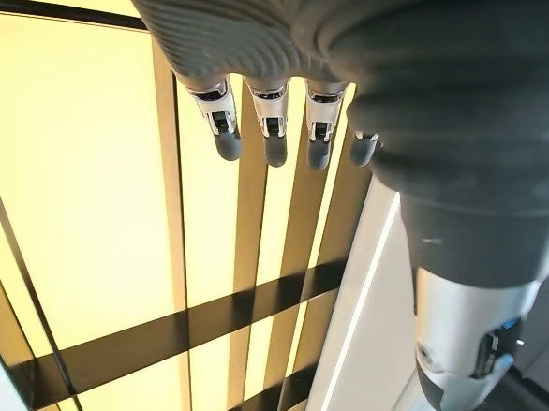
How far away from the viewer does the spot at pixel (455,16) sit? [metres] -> Approximately 0.049 metres.
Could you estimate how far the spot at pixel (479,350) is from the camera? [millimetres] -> Roughly 80 millimetres from the viewpoint.
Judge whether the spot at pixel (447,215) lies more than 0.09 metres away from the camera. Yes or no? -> No
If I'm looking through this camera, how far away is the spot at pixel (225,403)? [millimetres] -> The spot at pixel (225,403) sits about 1226 millimetres away.
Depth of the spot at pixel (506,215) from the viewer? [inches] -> Roughly 2.4 inches from the viewpoint.
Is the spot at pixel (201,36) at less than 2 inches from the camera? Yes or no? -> No
